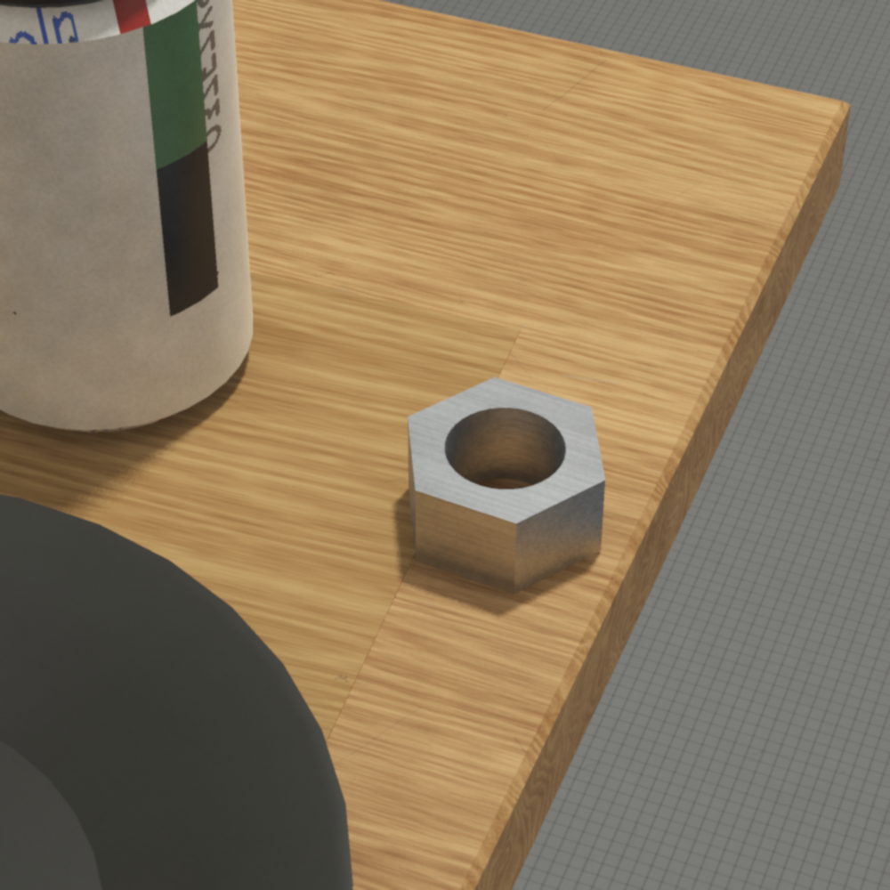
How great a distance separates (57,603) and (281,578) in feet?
0.161

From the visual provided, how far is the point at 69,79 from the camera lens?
1.537 ft

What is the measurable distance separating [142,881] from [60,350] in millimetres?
126

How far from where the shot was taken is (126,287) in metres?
0.505

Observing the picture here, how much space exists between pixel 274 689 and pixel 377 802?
30 mm

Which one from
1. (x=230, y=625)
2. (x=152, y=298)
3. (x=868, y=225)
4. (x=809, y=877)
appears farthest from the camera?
(x=868, y=225)

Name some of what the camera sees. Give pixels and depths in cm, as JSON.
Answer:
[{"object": "nut", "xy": [505, 521], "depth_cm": 48.8}]

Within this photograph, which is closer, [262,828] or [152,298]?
[262,828]

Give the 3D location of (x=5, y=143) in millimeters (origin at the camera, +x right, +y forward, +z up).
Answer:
(-86, 480, 59)

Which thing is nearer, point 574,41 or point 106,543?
point 106,543

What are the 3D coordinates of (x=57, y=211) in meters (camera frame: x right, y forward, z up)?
(-0.077, 0.489, 0.046)

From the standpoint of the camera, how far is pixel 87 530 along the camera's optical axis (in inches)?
19.12

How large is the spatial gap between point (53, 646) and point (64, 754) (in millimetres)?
23

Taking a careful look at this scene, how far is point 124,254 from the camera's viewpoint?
499 millimetres

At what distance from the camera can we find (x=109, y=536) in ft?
1.590

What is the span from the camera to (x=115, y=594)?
47.7cm

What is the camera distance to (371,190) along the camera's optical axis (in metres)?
0.603

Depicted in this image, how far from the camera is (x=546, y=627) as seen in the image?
495 millimetres
